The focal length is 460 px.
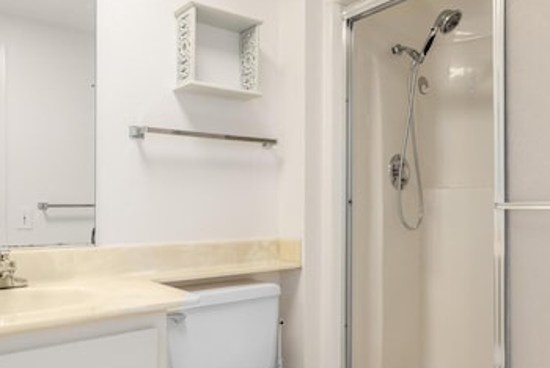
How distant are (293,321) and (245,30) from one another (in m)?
1.31

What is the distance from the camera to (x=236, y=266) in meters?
1.91

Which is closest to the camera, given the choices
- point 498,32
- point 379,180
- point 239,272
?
point 498,32

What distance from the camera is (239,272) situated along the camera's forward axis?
1818mm

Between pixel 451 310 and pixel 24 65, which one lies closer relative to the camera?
pixel 24 65

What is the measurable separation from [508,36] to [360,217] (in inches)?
38.7

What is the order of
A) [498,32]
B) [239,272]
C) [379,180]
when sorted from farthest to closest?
1. [379,180]
2. [239,272]
3. [498,32]

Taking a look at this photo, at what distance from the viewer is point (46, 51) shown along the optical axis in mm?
1598

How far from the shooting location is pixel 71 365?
1.00 m

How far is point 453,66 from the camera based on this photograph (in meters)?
2.52

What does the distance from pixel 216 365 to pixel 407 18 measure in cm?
185

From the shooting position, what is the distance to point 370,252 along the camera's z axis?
2207 millimetres

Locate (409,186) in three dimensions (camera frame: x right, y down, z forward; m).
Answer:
(0.71, 0.02, 2.41)

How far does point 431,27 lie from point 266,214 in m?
1.31

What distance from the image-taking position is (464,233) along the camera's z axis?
2426mm

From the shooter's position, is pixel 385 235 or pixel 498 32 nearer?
pixel 498 32

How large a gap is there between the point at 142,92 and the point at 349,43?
0.96 m

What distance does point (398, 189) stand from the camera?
235 centimetres

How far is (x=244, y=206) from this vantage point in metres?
2.04

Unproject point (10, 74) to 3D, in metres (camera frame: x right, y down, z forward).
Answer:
(-0.88, -0.36, 1.53)

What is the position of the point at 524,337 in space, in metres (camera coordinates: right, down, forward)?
(0.79, 0.49, 1.43)

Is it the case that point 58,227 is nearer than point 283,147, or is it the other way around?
point 58,227

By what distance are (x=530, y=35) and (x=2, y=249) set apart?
1803 millimetres
